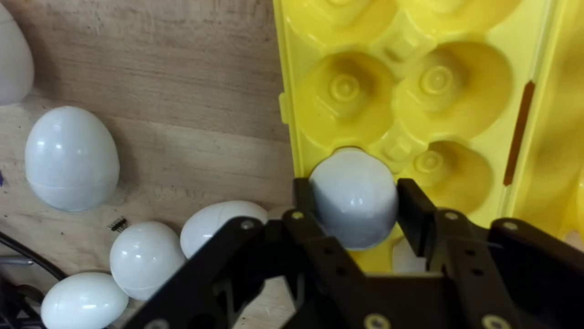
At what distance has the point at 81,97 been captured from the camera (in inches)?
7.83

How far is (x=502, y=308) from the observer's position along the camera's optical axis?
0.242ft

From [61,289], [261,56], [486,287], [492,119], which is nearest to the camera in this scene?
[486,287]

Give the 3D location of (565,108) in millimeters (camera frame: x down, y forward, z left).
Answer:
(-28, 164, -133)

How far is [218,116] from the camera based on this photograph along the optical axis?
195 millimetres

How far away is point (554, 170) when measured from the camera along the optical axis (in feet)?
0.581

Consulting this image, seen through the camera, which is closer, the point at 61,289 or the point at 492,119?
the point at 492,119

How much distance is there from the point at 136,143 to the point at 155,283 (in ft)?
0.298

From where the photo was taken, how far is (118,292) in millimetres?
260

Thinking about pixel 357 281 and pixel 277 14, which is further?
pixel 277 14

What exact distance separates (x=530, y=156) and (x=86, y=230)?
11.67 inches

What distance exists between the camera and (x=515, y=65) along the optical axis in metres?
0.136

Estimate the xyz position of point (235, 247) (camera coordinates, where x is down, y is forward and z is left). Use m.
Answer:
(0.025, 0.104, 0.018)

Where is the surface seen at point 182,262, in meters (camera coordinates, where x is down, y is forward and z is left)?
(0.067, 0.230, 0.076)

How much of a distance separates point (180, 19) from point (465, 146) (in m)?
0.154

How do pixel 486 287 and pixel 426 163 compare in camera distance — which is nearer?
pixel 486 287

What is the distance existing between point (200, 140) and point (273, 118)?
48 millimetres

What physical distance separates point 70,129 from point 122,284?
104 mm

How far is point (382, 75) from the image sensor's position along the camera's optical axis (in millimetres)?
149

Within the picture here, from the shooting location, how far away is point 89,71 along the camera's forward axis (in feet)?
0.624

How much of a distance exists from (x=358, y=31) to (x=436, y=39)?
32 mm

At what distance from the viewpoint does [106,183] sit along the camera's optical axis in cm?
19.4

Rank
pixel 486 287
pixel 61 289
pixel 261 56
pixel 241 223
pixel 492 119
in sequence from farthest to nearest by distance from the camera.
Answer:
1. pixel 61 289
2. pixel 261 56
3. pixel 492 119
4. pixel 241 223
5. pixel 486 287
